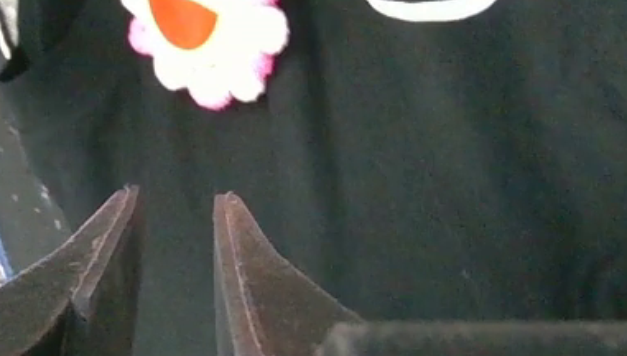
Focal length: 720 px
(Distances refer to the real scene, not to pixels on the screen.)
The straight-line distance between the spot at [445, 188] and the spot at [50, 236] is 0.20 m.
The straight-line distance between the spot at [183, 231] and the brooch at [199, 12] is 0.09 m.
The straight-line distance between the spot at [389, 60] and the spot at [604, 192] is 0.06 m.
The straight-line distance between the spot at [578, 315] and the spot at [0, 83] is 0.21 m.
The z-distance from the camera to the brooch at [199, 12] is 0.21 m.
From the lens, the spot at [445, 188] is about 0.21 m away.
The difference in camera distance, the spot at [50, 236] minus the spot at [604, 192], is 0.13 m.
